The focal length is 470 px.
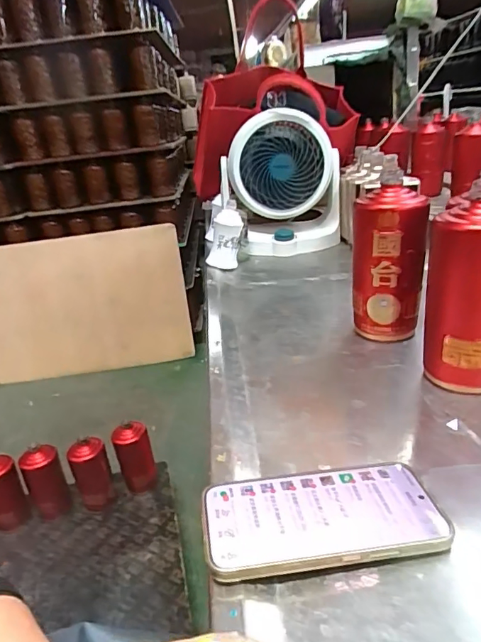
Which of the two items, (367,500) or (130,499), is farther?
(130,499)

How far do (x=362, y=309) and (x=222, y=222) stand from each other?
358 mm

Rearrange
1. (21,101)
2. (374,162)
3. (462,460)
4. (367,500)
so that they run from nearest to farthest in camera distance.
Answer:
(367,500) → (462,460) → (374,162) → (21,101)

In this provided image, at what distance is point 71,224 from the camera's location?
178.6 centimetres

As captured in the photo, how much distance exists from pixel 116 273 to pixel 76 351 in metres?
0.40

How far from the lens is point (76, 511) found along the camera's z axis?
3.556 ft

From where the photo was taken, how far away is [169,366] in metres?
1.94

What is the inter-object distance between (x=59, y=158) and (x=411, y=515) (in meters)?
1.76

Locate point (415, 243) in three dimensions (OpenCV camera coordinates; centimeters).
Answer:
(19.2, -8.5, 51.8)

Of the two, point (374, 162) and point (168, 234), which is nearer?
point (374, 162)

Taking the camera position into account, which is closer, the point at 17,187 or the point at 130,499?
the point at 130,499

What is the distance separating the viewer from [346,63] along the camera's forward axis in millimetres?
1484

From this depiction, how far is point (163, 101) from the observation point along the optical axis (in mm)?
1743

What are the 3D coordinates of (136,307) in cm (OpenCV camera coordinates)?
(-41.8, -5.3, 189.5)

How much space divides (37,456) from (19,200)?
3.600 ft

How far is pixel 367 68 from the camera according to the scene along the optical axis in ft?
5.01

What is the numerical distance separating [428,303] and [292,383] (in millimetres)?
161

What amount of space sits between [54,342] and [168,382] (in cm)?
52.8

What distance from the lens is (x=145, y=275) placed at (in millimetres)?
1810

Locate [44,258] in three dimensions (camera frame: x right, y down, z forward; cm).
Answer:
(-76.4, -24.5, 183.7)

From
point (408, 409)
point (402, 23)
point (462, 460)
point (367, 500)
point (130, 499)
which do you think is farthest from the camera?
point (402, 23)

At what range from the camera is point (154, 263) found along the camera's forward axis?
5.821ft

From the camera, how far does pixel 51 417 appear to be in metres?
1.73
